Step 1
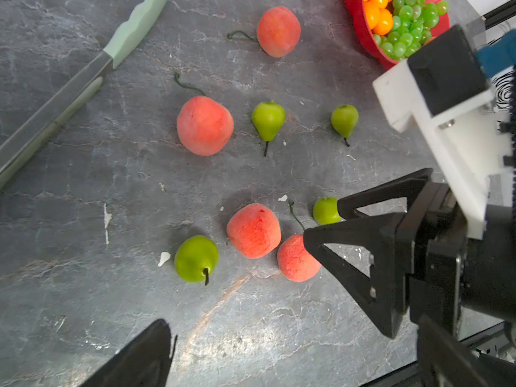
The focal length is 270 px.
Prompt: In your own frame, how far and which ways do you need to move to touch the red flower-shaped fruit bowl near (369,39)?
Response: Move the gripper 9.5 cm to the right, 8.5 cm up and 29.7 cm forward.

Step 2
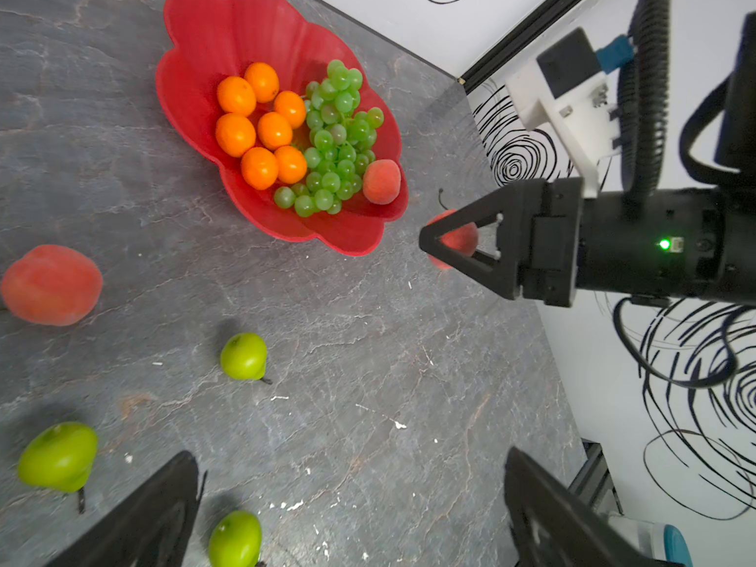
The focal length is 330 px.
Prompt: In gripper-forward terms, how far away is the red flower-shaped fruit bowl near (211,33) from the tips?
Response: Approx. 28.2 cm.

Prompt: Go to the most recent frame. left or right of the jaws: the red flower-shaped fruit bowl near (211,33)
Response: From what I can see, left.

